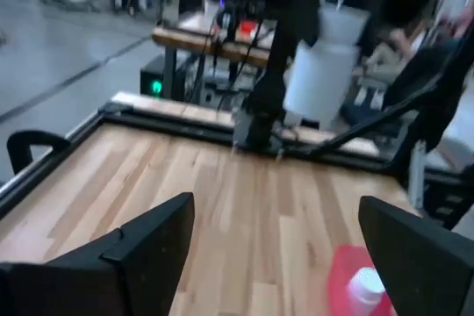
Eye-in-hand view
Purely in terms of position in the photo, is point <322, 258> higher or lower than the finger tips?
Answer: lower
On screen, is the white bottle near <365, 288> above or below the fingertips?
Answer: below
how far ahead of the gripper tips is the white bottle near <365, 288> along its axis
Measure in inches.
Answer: 7.0 inches
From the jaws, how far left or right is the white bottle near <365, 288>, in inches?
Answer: right by 4.9 inches
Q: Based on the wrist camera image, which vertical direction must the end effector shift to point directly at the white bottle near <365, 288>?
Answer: down
